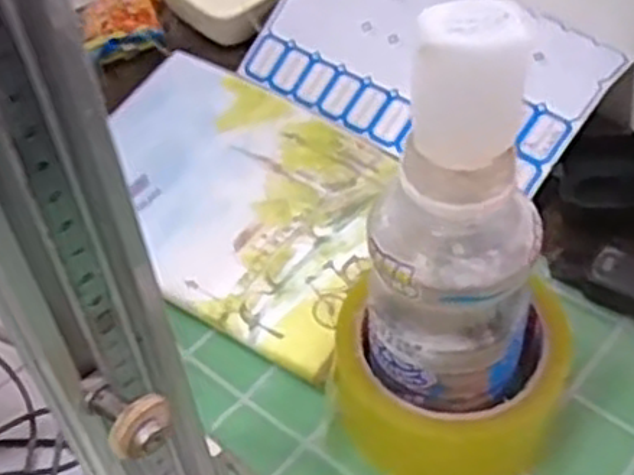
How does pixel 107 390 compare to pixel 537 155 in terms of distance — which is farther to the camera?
pixel 537 155

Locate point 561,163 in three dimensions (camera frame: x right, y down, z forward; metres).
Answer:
(0.125, -0.038, 0.481)

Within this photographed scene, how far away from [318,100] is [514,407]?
0.244 meters

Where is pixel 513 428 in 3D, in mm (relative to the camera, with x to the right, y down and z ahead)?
(77, 76, 366)

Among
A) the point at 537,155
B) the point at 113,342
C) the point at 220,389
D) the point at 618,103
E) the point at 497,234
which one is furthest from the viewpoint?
the point at 618,103

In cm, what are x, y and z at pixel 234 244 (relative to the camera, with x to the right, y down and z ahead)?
(-4.3, 0.4, 47.2)

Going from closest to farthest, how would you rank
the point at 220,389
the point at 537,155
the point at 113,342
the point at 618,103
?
the point at 113,342
the point at 220,389
the point at 537,155
the point at 618,103

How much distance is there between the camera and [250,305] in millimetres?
447

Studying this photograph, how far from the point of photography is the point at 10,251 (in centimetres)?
21.2

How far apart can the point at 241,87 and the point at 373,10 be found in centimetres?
9.2

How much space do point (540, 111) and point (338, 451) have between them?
0.695 ft

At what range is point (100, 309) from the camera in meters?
0.244

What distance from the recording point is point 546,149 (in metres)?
0.487

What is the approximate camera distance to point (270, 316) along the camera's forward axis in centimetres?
44.2

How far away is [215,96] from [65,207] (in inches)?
13.15

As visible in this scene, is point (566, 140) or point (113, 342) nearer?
point (113, 342)

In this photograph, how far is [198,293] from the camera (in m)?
0.453

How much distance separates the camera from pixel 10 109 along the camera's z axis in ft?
0.624

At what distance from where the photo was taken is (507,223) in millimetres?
327

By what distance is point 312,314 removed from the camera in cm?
43.9

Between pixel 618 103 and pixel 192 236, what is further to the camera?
pixel 618 103

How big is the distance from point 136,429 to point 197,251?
8.90 inches

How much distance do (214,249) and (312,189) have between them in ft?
0.206
